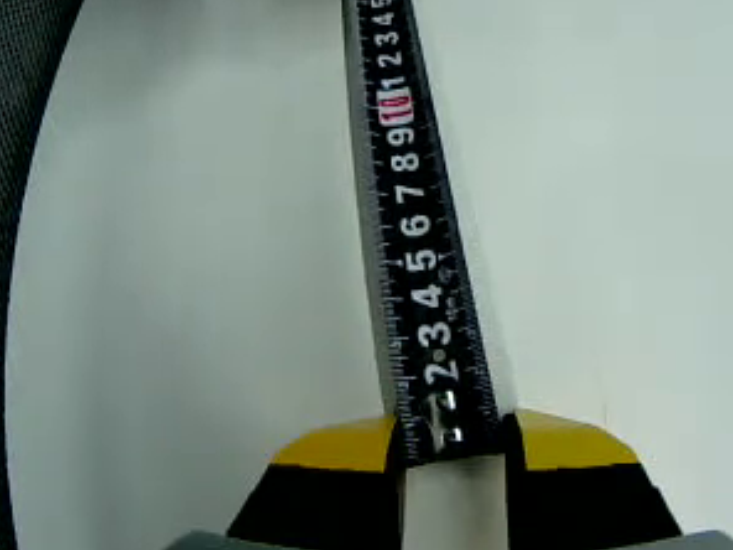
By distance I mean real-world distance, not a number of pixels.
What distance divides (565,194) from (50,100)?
21.8 cm

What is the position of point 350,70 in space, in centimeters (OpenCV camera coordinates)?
(-0.7, -6.9, 16.9)

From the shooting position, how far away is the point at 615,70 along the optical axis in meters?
0.157

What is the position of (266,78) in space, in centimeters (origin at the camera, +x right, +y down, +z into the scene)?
(-3.8, -7.0, 18.0)

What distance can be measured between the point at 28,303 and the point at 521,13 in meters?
0.215

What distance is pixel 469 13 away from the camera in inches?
6.87

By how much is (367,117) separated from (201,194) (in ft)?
0.203

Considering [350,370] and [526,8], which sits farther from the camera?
[526,8]

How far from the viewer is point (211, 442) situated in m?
0.144

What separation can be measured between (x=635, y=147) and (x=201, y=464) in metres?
0.164

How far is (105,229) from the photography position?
172 mm

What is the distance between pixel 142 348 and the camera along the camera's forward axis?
0.156 m

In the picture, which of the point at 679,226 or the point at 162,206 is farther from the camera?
the point at 162,206

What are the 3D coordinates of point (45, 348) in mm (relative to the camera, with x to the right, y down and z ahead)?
(-114, 31, 162)

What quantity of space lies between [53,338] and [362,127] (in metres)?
0.131

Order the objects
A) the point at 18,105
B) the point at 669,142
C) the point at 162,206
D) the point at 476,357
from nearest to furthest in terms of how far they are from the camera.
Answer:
the point at 476,357 < the point at 669,142 < the point at 162,206 < the point at 18,105

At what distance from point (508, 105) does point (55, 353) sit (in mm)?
178

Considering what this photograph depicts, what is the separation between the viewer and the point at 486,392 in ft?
0.402

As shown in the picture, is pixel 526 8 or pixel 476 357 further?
pixel 526 8

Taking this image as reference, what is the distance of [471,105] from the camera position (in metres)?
0.162

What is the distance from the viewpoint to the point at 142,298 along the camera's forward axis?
16.1 centimetres

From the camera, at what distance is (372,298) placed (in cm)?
14.6

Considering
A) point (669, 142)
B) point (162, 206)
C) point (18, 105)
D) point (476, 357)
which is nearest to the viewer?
point (476, 357)
